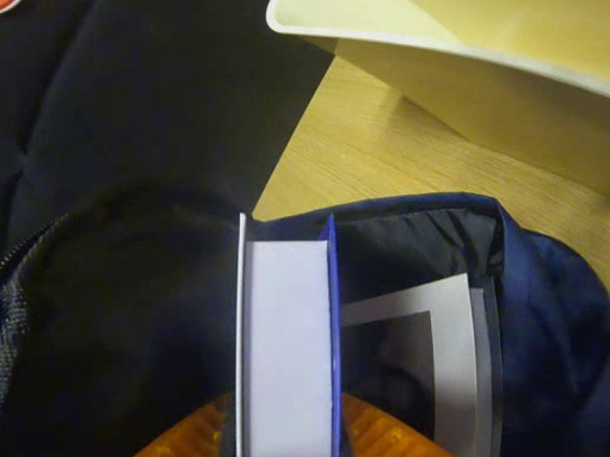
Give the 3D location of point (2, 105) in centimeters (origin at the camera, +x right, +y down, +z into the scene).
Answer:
(-29.6, -14.6, 27.7)

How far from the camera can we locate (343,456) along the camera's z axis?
9.1 centimetres

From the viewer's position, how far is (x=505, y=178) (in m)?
0.273

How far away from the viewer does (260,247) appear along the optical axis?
13.6 cm

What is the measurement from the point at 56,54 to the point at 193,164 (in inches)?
8.86

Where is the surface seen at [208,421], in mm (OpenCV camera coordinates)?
(-31, 73, 110)

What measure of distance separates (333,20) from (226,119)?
0.261m

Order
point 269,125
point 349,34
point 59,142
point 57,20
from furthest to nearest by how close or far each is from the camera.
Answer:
point 269,125, point 59,142, point 57,20, point 349,34

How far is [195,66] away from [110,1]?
0.131 m

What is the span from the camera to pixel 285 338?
0.120 m

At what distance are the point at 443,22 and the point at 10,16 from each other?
0.388 meters

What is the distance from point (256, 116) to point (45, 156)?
0.258 metres

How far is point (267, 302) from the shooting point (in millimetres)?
125

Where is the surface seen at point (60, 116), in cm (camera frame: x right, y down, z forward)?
(-24.8, -13.5, 32.2)

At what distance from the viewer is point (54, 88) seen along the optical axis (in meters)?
0.303

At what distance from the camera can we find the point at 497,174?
0.278m

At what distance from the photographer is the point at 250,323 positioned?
121 millimetres

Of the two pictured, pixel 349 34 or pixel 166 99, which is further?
pixel 166 99

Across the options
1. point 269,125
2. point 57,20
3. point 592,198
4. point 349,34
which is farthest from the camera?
point 269,125

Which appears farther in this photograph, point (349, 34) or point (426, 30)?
point (426, 30)

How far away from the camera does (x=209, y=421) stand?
0.110m

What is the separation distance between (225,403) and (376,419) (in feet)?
0.180

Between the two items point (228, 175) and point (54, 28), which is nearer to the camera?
point (54, 28)
